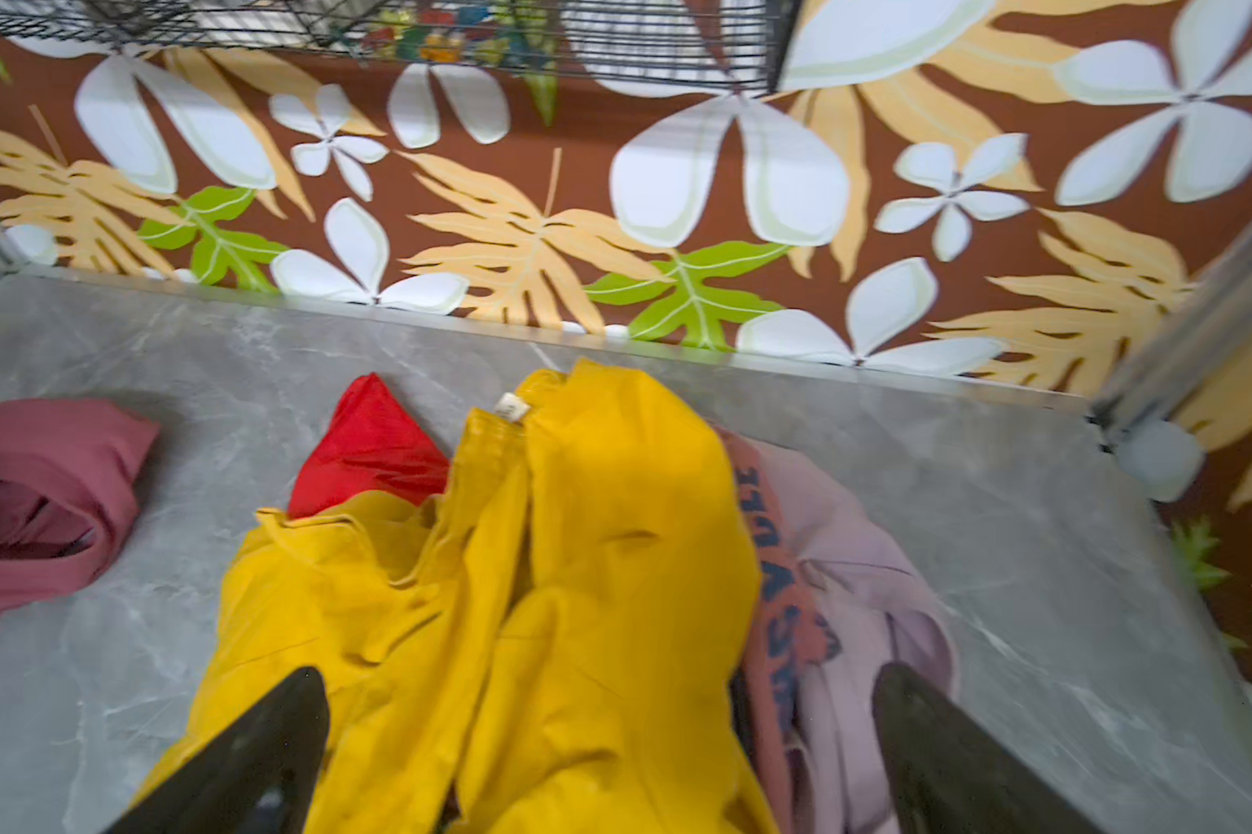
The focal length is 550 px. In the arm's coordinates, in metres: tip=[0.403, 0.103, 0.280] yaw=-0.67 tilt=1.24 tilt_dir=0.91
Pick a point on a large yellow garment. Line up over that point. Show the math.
Large yellow garment: pixel (534, 616)
Going straight down, the gripper lands at: (599, 819)
Gap right in the picture ≈ -0.025 m
Gap up in the picture ≈ 0.064 m
Picture right, in the arm's axes = (cos(yaw), sin(yaw)) = (cos(-0.67), sin(-0.67)) = (0.784, -0.621)
Picture up, in the arm's axes = (-sin(yaw), cos(yaw)) = (0.621, 0.784)
Move = gap right * picture right + gap up * picture up = -0.025 * (0.784, -0.621) + 0.064 * (0.621, 0.784) = (0.020, 0.066) m
Target = tip + move = (0.403, 0.103) + (0.020, 0.066) = (0.423, 0.169) m
Length of the move = sqrt(0.020^2 + 0.066^2) = 0.069 m
Lined up to begin with (within 0.02 m)? 0.069 >= 0.02, so no
